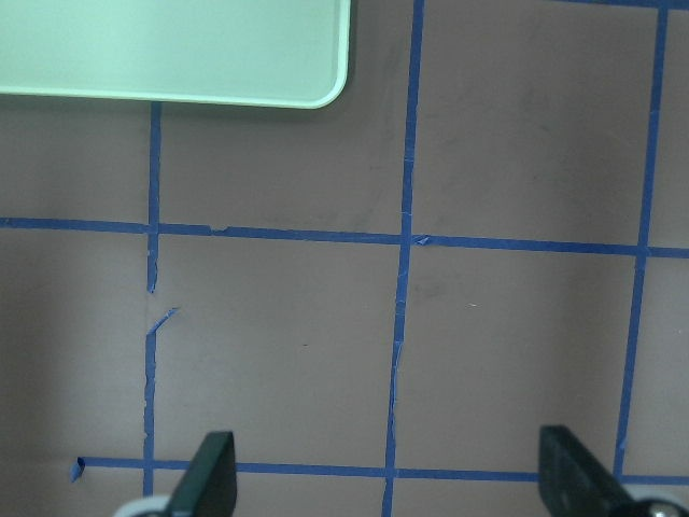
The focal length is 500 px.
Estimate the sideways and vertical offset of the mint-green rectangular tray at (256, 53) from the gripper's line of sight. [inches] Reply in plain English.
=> 3.9 inches to the left and 8.5 inches up in the gripper's own frame.
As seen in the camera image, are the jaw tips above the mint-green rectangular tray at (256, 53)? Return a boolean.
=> False.
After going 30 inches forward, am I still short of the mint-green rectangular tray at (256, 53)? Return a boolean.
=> False
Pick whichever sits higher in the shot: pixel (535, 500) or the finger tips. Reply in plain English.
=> In the shot, the finger tips appear higher than pixel (535, 500).
